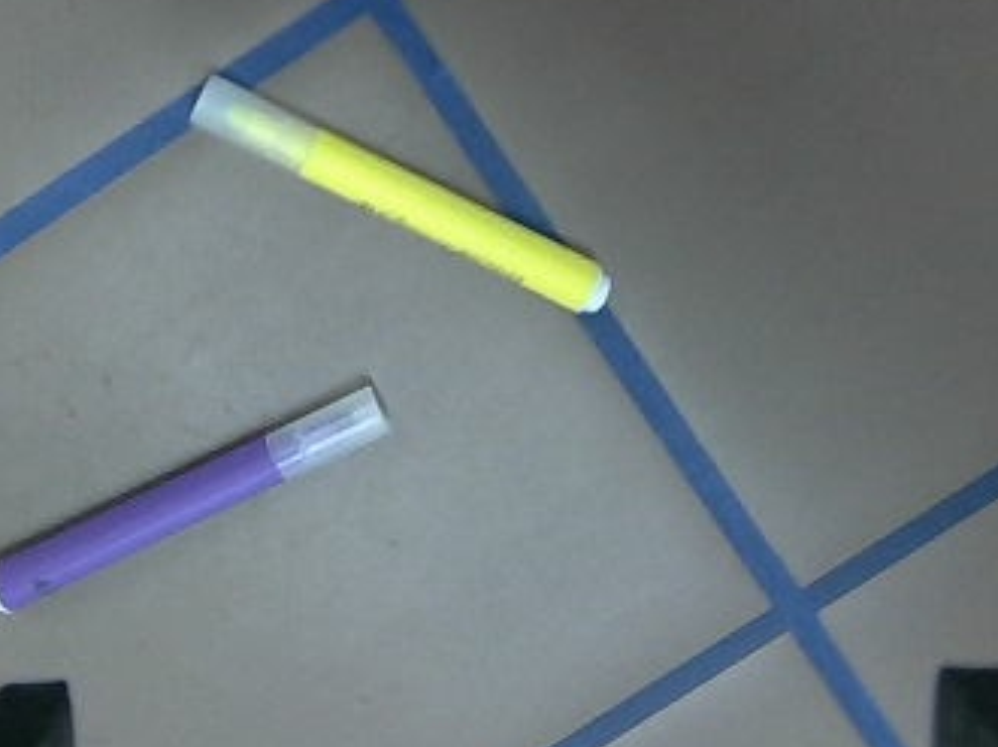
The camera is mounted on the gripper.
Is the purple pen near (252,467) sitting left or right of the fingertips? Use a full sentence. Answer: Horizontally, the purple pen near (252,467) is offset from the gripper to the left.
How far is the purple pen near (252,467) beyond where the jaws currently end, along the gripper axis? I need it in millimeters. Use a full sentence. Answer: The fingertips would draw even with the purple pen near (252,467) after a forward move of 253mm.
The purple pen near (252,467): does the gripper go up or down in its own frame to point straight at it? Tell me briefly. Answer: You'd move down.
